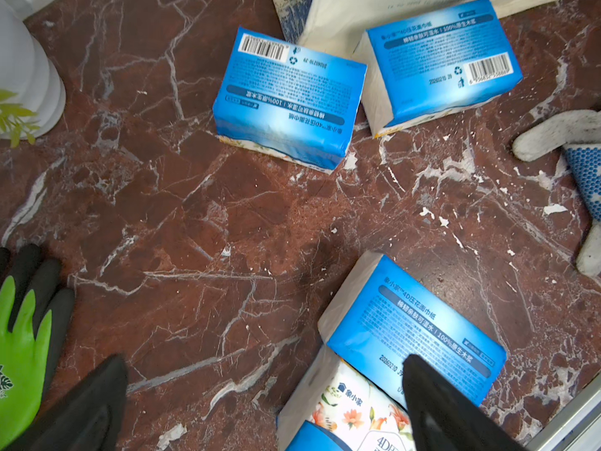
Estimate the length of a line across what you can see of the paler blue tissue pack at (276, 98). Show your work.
True size ≈ 12.7 cm
Endpoints: (222, 82), (354, 121)
Apparent size = √((354 - 222)² + (121 - 82)²) = 138 px
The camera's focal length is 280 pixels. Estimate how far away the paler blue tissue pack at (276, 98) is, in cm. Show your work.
Distance from the camera = focal length · true size / apparent size = 280 · 12.7 / 138 = 25.8 cm
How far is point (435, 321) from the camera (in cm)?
24.1
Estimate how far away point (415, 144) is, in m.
0.337
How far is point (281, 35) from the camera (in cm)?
34.9
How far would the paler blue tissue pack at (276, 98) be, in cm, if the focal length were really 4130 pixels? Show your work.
Distance from the camera = focal length · true size / apparent size = 4130 · 12.7 / 138 = 380.1 cm
